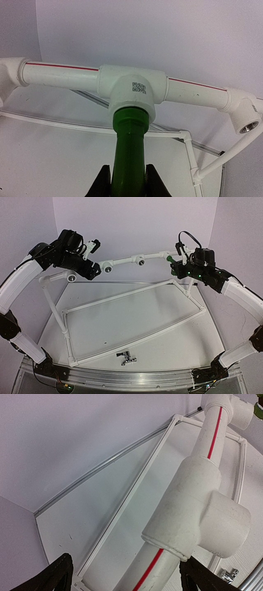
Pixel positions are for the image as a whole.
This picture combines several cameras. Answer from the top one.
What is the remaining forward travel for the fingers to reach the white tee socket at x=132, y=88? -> In the pointing direction, the distance still to close between the jaws and the white tee socket at x=132, y=88 is 1.7 inches.
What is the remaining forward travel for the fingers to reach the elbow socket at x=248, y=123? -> In the pointing direction, the distance still to close between the jaws and the elbow socket at x=248, y=123 is 1.4 inches.
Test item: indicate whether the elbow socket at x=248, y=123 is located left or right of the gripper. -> Measured against the claw, the elbow socket at x=248, y=123 lies right.
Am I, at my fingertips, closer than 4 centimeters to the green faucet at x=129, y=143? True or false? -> true
